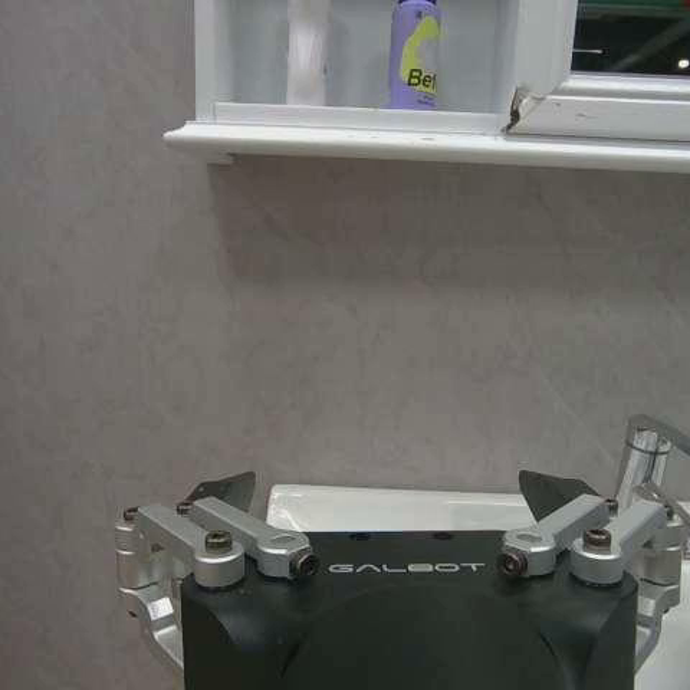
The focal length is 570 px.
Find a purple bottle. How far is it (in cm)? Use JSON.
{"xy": [416, 22], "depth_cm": 48.5}
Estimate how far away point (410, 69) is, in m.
0.494
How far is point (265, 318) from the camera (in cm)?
63.0
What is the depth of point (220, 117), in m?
0.497
